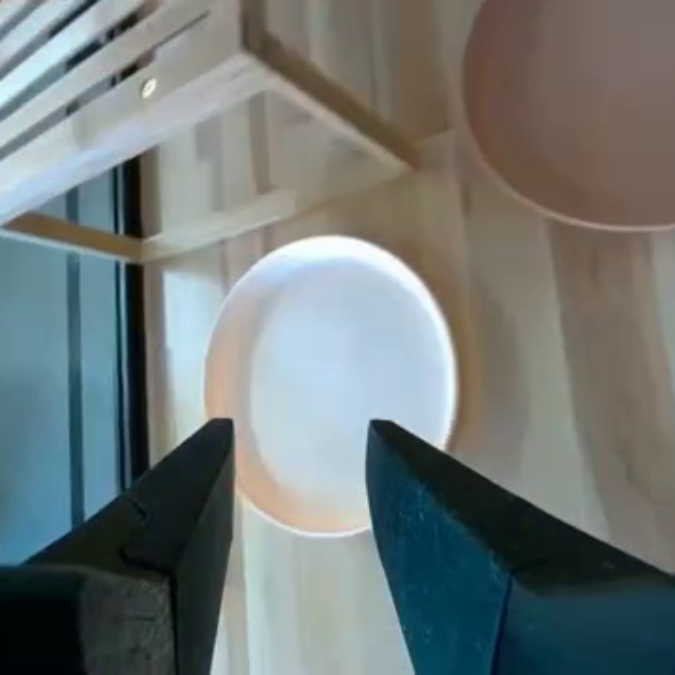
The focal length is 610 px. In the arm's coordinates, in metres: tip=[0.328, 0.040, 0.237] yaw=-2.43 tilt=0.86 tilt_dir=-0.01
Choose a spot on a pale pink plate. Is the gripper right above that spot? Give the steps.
Pale pink plate: at (332, 405)
Going straight down, the gripper lands at: (610, 447)
Gap right in the picture ~ -0.156 m
Gap up in the picture ~ 0.027 m
Picture right, in the arm's axes = (cos(yaw), sin(yaw)) = (cos(-2.43), sin(-2.43)) = (-0.757, -0.653)
Picture up, in the arm's axes = (-sin(yaw), cos(yaw)) = (0.653, -0.757)
Move = gap right * picture right + gap up * picture up = -0.156 * (-0.757, -0.653) + 0.027 * (0.653, -0.757) = (0.136, 0.081) m
Target = tip + move = (0.328, 0.040) + (0.136, 0.081) = (0.464, 0.121) m
Distance to move = sqrt(0.136**2 + 0.081**2) = 0.158 m
Lined up (within 0.02 m)? 0.158 >= 0.02, so no
